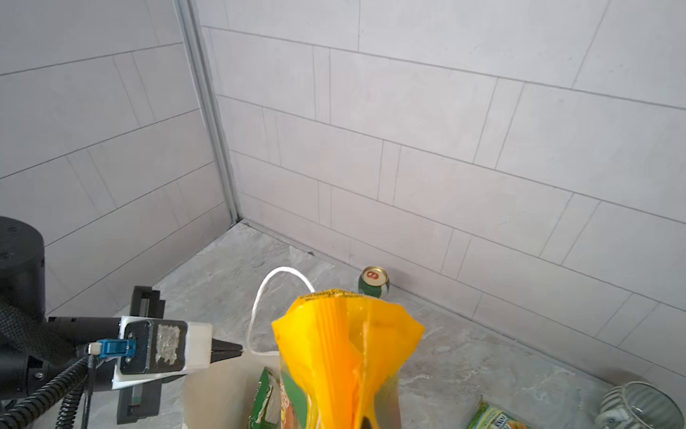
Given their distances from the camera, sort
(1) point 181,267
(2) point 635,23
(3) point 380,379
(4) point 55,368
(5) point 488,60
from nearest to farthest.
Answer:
1. (3) point 380,379
2. (4) point 55,368
3. (2) point 635,23
4. (5) point 488,60
5. (1) point 181,267

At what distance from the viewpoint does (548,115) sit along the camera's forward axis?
476mm

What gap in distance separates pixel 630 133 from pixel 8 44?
36.37 inches

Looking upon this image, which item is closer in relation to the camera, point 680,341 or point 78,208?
point 680,341

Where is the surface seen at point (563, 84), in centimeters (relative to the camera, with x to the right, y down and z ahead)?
(30.2, -16.3, 45.2)

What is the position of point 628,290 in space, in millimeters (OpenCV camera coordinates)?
(480, 121, 511)

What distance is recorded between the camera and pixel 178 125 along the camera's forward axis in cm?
80.7

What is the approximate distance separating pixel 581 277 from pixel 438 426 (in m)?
0.355

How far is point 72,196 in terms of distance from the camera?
0.652 m

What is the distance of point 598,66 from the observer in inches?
16.70

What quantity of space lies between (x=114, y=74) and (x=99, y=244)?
33.1cm

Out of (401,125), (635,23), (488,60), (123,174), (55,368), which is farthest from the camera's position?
(123,174)

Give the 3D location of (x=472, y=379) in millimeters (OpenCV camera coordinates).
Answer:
(254, 304, 584)

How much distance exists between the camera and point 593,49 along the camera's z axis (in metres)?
0.421

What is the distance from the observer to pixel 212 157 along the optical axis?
2.978ft

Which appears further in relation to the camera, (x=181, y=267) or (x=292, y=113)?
(x=181, y=267)

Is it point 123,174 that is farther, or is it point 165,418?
point 123,174

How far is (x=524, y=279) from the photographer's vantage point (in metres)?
0.606

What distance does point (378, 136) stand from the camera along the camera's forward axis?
25.25 inches

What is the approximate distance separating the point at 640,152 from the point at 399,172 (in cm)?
36.3

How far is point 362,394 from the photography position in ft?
0.247

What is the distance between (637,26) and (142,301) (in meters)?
0.603

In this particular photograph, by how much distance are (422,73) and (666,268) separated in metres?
0.472
